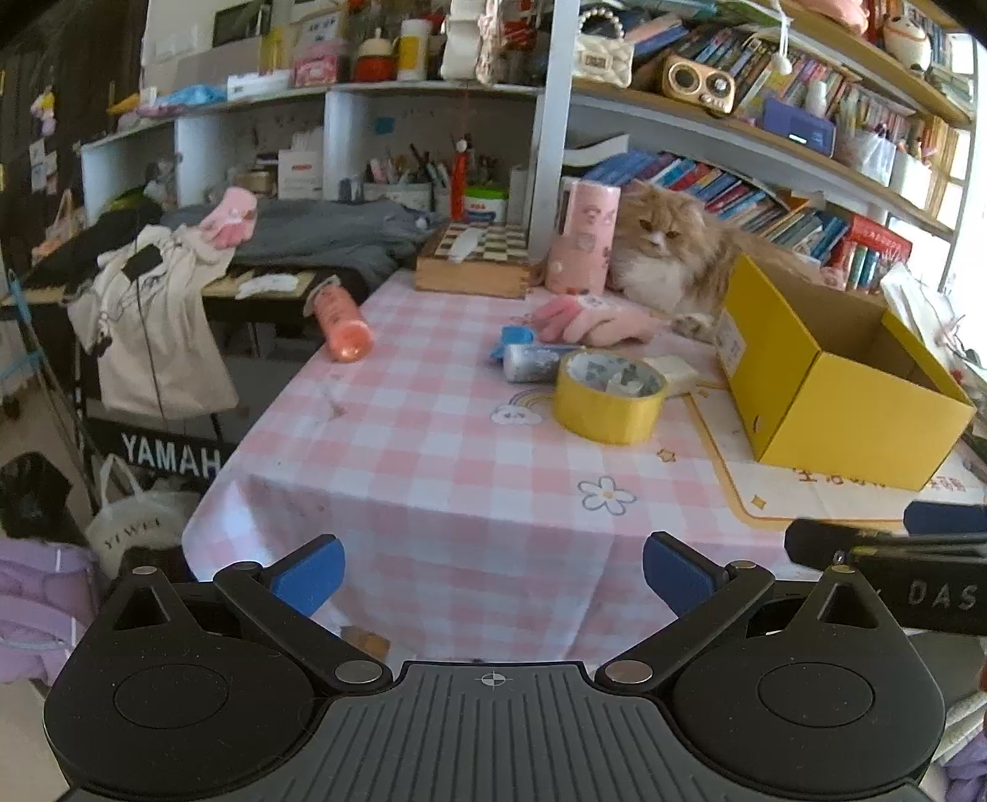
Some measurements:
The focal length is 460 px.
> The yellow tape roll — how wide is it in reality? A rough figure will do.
9 centimetres
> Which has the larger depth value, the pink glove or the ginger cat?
the ginger cat
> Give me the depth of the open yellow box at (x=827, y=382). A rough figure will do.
28 centimetres
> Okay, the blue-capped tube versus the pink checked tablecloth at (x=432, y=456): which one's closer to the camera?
the pink checked tablecloth
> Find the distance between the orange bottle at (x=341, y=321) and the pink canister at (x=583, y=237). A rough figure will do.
34 centimetres
